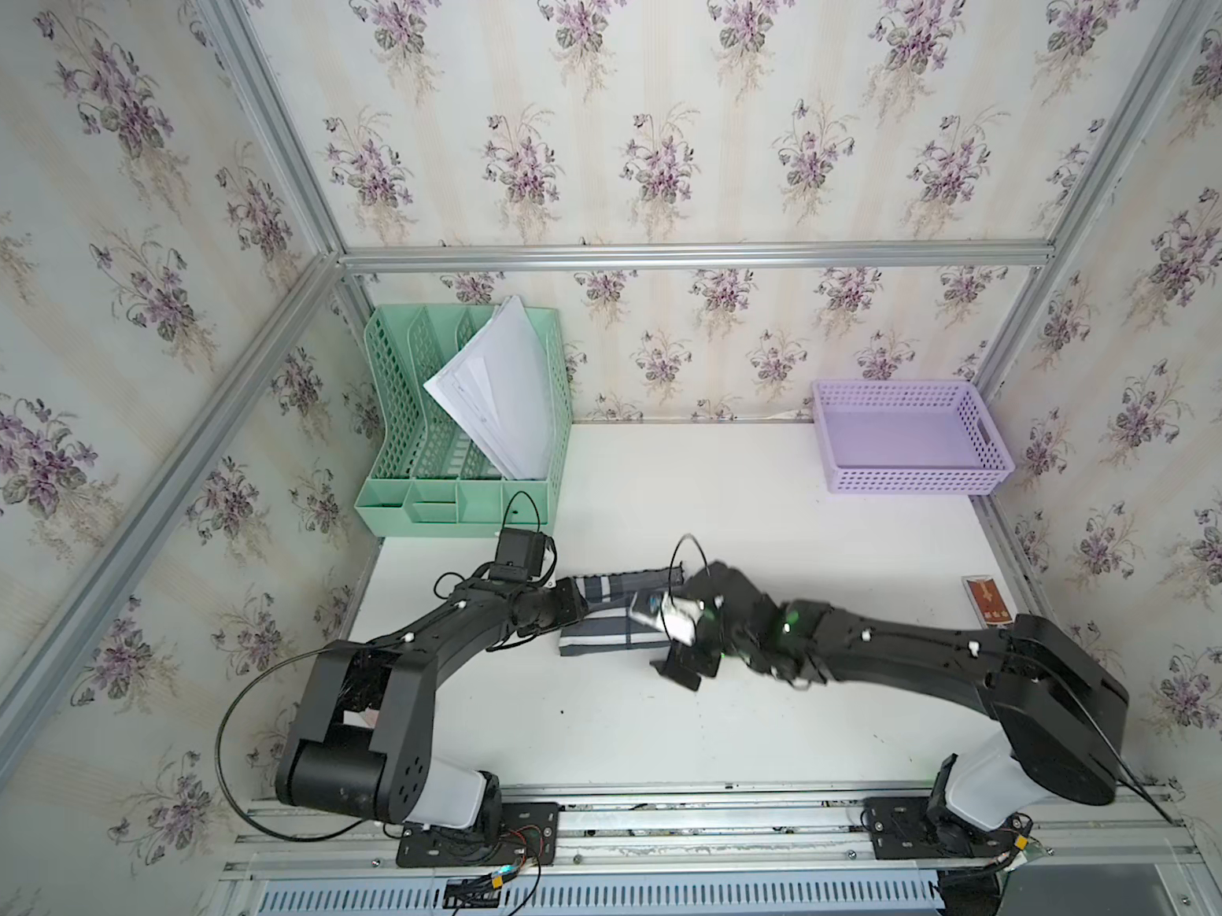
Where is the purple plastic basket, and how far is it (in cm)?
(876, 436), 123.5 cm
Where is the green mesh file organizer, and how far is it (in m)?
(432, 474), 1.101 m
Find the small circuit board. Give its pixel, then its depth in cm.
(478, 891), 72.8 cm
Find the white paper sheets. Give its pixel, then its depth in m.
(494, 384), 0.970 m
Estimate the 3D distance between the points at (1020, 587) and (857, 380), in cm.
49.6
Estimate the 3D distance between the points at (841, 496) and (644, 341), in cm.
48.8
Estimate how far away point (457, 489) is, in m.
1.019
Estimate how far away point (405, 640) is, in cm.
50.0
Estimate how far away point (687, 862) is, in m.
0.735
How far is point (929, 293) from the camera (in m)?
1.068
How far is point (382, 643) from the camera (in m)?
0.498
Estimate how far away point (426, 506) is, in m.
1.035
